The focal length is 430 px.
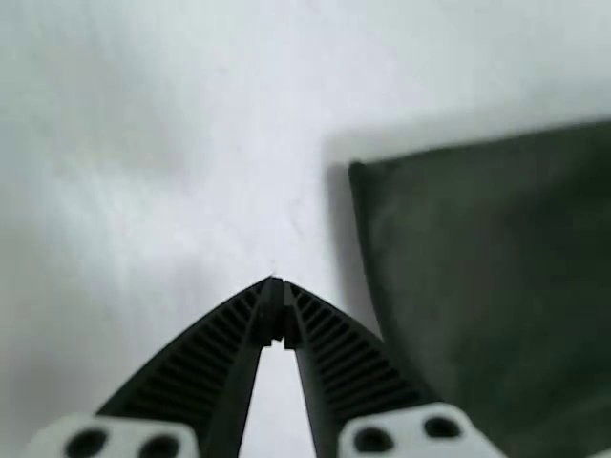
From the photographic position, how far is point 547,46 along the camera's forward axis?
134 millimetres

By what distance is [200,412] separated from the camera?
0.270 ft

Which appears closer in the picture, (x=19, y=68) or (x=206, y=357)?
(x=206, y=357)

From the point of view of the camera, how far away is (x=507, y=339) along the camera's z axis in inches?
7.16

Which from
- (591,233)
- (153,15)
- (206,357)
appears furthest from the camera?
(591,233)

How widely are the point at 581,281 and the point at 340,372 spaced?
132 millimetres

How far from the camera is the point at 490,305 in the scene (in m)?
0.18

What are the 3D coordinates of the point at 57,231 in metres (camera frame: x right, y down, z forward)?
(-0.092, 0.001, 0.162)

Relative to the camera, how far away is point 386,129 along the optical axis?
146 millimetres

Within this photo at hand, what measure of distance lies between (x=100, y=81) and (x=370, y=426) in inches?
4.98

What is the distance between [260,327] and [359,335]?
0.03 m

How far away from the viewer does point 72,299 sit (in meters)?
0.18

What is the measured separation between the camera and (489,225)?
161 mm

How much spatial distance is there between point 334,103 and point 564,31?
73 mm

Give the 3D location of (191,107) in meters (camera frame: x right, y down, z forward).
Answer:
(-0.037, -0.040, 0.141)

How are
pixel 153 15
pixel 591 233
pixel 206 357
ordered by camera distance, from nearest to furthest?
pixel 206 357 → pixel 153 15 → pixel 591 233

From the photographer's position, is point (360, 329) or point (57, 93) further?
point (57, 93)

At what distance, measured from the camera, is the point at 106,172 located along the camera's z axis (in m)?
0.15

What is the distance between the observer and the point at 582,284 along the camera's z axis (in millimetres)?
173

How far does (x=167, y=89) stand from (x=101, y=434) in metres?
0.10

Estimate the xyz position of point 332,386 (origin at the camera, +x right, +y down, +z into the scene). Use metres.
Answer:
(0.006, 0.032, 0.088)

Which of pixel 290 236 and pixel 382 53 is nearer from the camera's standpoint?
pixel 382 53
